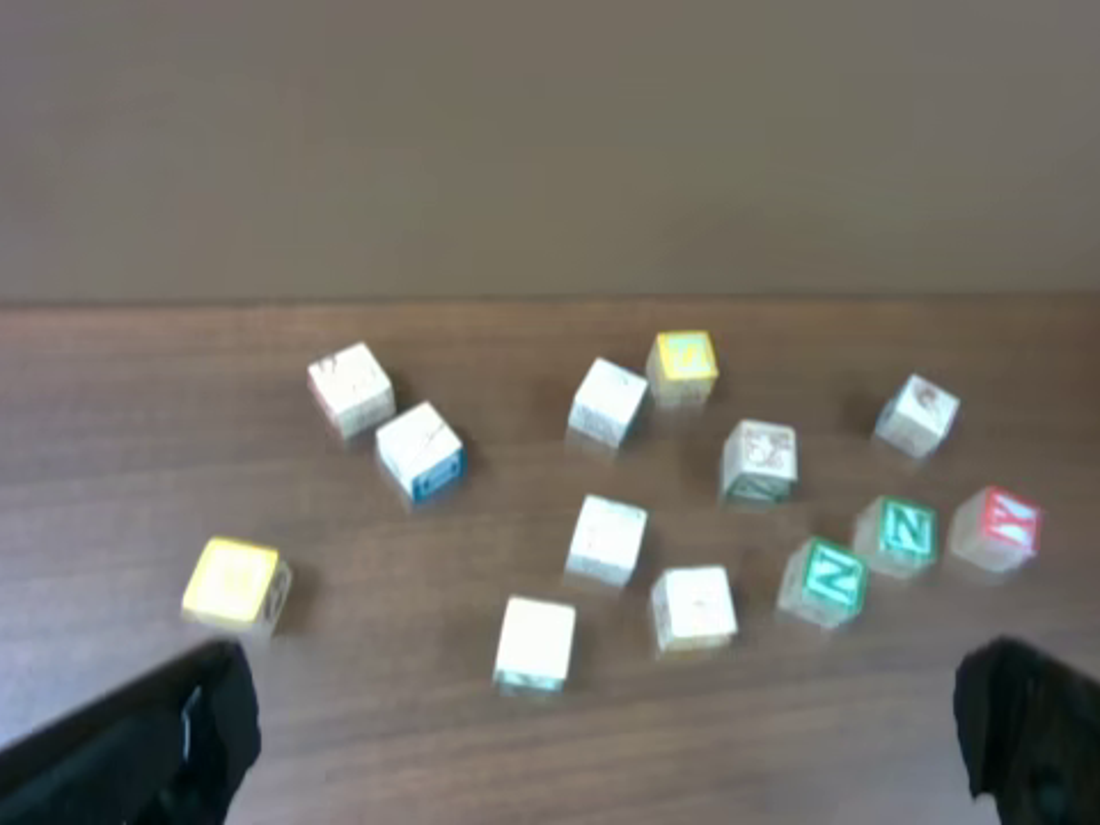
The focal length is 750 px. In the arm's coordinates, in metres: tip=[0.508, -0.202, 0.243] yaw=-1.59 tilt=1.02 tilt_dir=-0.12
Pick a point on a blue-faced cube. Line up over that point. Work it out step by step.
Blue-faced cube: at (422, 454)
Spot straight below the gripper: (515, 810)
Offset right in the image ≈ -0.056 m
Offset up in the image ≈ 0.146 m
Image right, in the arm's axes = (cos(yaw), sin(yaw)) = (cos(-1.59), sin(-1.59)) = (-0.019, -1.000)
Image up, in the arm's axes = (-sin(yaw), cos(yaw)) = (1.000, -0.019)
Move = offset right × image right + offset up × image up = -0.056 × (-0.019, -1.000) + 0.146 × (1.000, -0.019) = (0.147, 0.053) m
New position = tip + move = (0.508, -0.202) + (0.147, 0.053) = (0.655, -0.149) m
Distance to move = √(0.147² + 0.053²) = 0.156 m
Already lined up (within 0.02 m)? 0.156 ≥ 0.02, so no
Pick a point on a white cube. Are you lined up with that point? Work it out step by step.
White cube: at (351, 388)
Spot straight below the gripper: (515, 810)
Offset right in the image ≈ -0.094 m
Offset up in the image ≈ 0.179 m
Image right, in the arm's axes = (cos(yaw), sin(yaw)) = (cos(-1.59), sin(-1.59)) = (-0.019, -1.000)
Image up, in the arm's axes = (-sin(yaw), cos(yaw)) = (1.000, -0.019)
Move = offset right × image right + offset up × image up = -0.094 × (-0.019, -1.000) + 0.179 × (1.000, -0.019) = (0.181, 0.091) m
New position = tip + move = (0.508, -0.202) + (0.181, 0.091) = (0.689, -0.111) m
Distance to move = √(0.181² + 0.091²) = 0.203 m
Lined up (within 0.02 m)? 0.203 ≥ 0.02, so no
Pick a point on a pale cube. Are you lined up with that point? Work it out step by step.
Pale cube: at (917, 420)
Spot straight below the gripper: (515, 810)
Offset right in the image ≈ 0.203 m
Offset up in the image ≈ 0.191 m
Image right, in the arm's axes = (cos(yaw), sin(yaw)) = (cos(-1.59), sin(-1.59)) = (-0.019, -1.000)
Image up, in the arm's axes = (-sin(yaw), cos(yaw)) = (1.000, -0.019)
Move = offset right × image right + offset up × image up = 0.203 × (-0.019, -1.000) + 0.191 × (1.000, -0.019) = (0.187, -0.207) m
New position = tip + move = (0.508, -0.202) + (0.187, -0.207) = (0.695, -0.409) m
Distance to move = √(0.187² + (-0.207)²) = 0.279 m
Lined up (within 0.02 m)? 0.279 ≥ 0.02, so no
